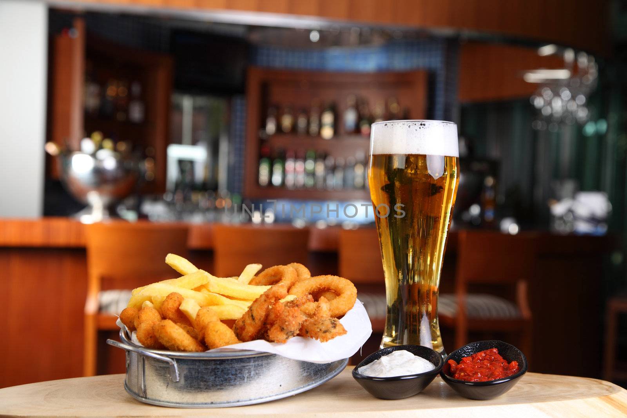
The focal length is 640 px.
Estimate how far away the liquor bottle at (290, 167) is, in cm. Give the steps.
Edge pixels: (290, 151), (289, 188)
Physical size ≈ 34.3 cm
Size in pixels = √((290 - 289)² + (188 - 151)²) = 37 px
Distance from the camera = focal length · physical size / size in pixels = 640 · 34.3 / 37 = 593.3 cm
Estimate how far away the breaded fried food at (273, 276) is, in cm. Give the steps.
Edge pixels: (254, 276), (295, 282)
Physical size ≈ 6.0 cm
Size in pixels = √((295 - 254)² + (282 - 276)²) = 41 px
Distance from the camera = focal length · physical size / size in pixels = 640 · 6.0 / 41 = 93.7 cm
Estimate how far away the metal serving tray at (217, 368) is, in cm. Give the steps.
Edge pixels: (107, 342), (331, 378)
Physical size ≈ 25.3 cm
Size in pixels = √((331 - 107)² + (378 - 342)²) = 227 px
Distance from the camera = focal length · physical size / size in pixels = 640 · 25.3 / 227 = 71.3 cm
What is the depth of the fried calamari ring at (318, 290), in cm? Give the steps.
Edge pixels: (297, 281), (350, 309)
Physical size ≈ 8.0 cm
Size in pixels = √((350 - 297)² + (309 - 281)²) = 60 px
Distance from the camera = focal length · physical size / size in pixels = 640 · 8.0 / 60 = 85.3 cm
